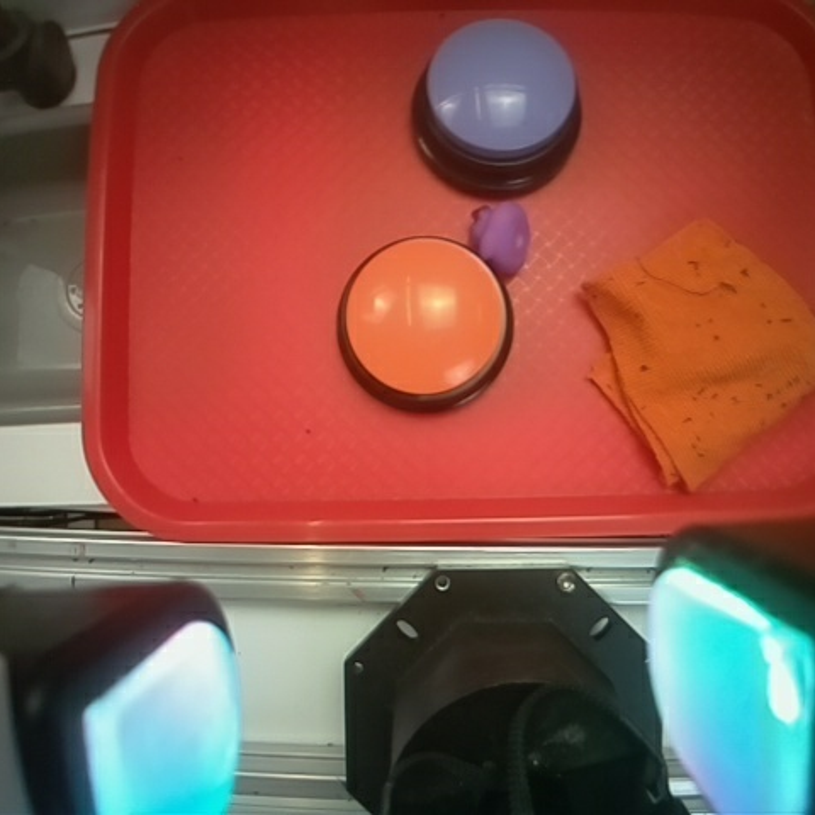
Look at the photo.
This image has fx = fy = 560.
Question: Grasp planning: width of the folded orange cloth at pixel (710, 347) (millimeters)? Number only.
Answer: 101

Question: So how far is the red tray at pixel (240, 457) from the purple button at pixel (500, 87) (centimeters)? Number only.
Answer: 22.0

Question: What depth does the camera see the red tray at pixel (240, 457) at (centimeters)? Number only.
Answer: 28.1

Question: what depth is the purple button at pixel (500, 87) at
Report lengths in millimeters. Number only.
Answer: 259

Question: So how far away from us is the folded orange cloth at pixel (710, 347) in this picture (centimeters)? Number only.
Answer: 25.6

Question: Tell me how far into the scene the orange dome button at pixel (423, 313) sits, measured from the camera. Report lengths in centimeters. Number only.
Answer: 25.4

